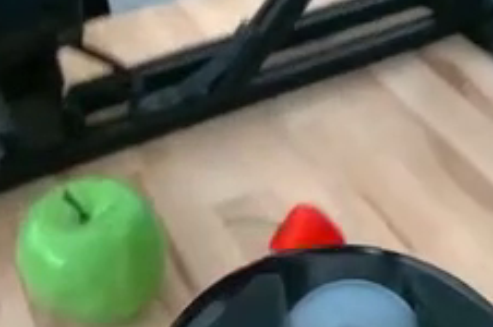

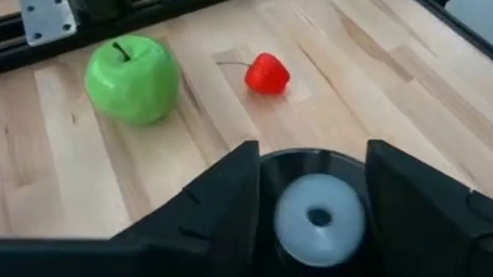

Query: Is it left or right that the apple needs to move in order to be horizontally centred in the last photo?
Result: right
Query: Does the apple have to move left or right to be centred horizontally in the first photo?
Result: right
